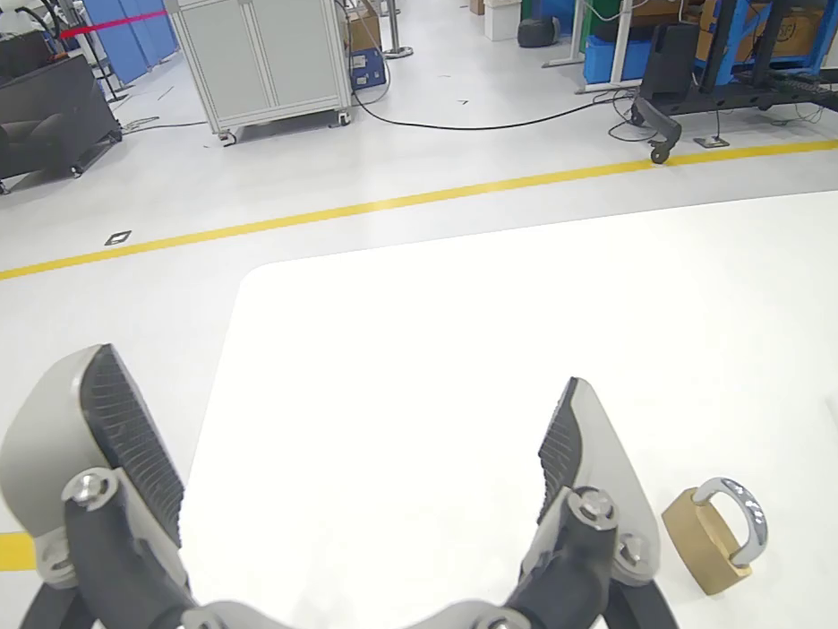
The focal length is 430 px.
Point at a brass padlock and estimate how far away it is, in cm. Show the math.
Pixel: (708, 548)
Endpoints: (695, 489), (747, 575)
Size in the image = sqrt((747 - 695)^2 + (575 - 489)^2) = 100 px
Real size ≈ 4.4 cm
Distance = focal length * real size / size in the image = 430 * 4.4 / 100 = 18.9 cm
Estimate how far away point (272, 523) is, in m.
0.275
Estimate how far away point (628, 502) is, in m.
0.087
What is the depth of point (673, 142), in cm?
170.1
